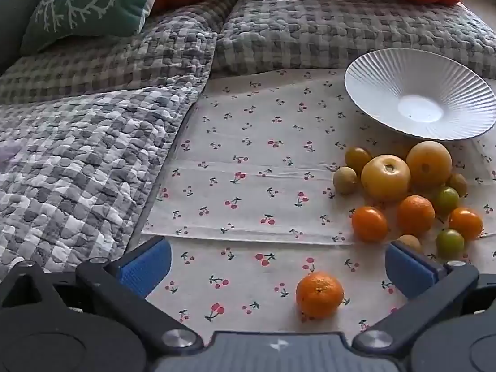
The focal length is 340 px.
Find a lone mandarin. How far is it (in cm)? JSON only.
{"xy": [319, 295], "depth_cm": 23.9}
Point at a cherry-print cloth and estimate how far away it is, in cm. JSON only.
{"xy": [243, 171], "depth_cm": 37.3}
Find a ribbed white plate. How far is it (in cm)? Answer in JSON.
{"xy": [420, 100], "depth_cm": 43.6}
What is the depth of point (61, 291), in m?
0.08
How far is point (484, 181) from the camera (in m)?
0.33
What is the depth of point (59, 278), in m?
0.08
